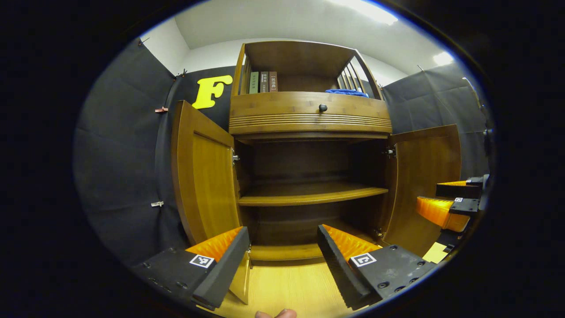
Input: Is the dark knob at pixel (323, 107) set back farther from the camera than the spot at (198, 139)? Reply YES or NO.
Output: YES
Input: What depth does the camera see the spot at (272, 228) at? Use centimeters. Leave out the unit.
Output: 72
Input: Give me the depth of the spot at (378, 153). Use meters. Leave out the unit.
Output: 0.47
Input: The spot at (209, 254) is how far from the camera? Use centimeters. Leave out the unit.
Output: 8
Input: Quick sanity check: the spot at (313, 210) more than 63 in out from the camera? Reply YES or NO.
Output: NO
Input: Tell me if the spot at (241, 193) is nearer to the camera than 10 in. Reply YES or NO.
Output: NO
